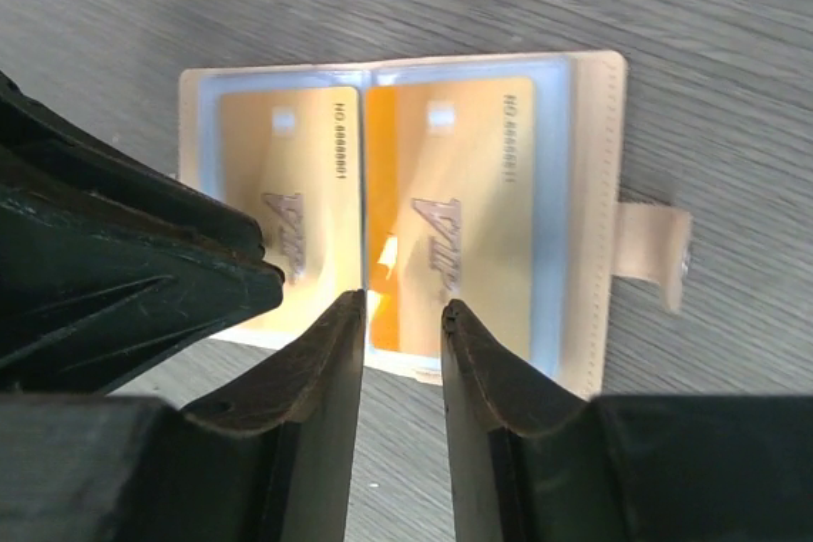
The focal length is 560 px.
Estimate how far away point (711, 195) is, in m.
0.150
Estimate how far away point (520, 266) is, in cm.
16.7
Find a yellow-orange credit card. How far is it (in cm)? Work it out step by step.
Pixel: (447, 144)
Opposite edges: (368, 218), (531, 215)
Size in pixels = √((531 - 368)² + (218 - 215)²) = 163 px
True size ≈ 5.2 cm
Depth = focal length × true size / size in pixels = 560 × 5.2 / 163 = 17.9 cm
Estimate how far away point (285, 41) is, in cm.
19.6
